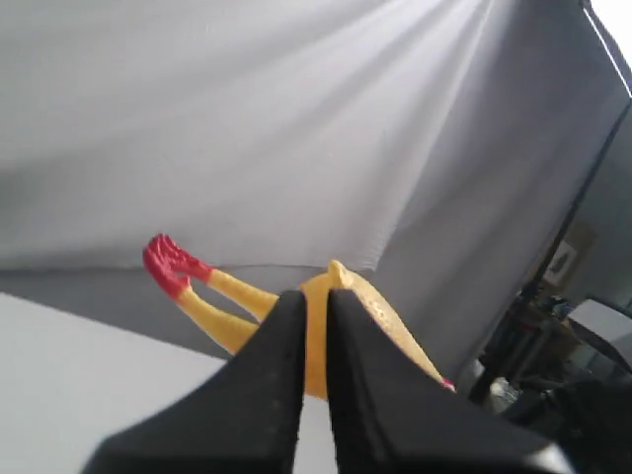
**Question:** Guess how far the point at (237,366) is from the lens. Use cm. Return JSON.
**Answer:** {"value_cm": 8.3}

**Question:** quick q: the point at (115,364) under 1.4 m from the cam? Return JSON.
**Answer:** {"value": true}

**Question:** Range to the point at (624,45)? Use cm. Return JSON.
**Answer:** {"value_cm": 90.2}

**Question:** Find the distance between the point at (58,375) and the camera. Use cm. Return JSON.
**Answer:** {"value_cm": 50.8}

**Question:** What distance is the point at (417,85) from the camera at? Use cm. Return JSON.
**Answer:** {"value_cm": 96.3}

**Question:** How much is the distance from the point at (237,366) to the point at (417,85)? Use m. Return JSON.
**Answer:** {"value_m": 0.949}

